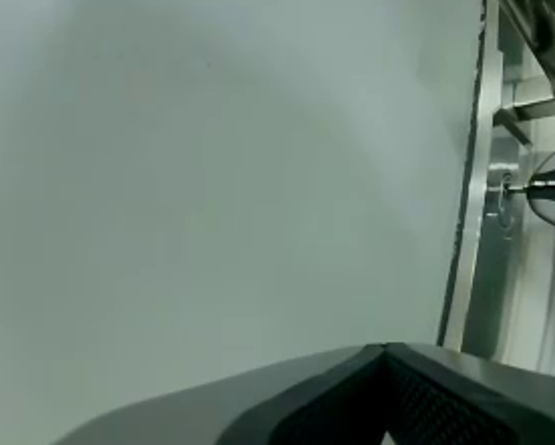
is the camera less than 7.2 centimeters away from the plate near (503, 188)
(yes/no) no
is the camera less than 20 centimeters away from the point at (314, 282)
(yes/no) yes
is the camera less than 4 centimeters away from the point at (113, 220)
(yes/no) no
is the camera less than 20 centimeters away from the point at (302, 154)
(yes/no) yes
is the camera less than 8 centimeters away from the point at (437, 166)
(yes/no) no
is the camera less than 7 centimeters away from the point at (366, 250)
(yes/no) no
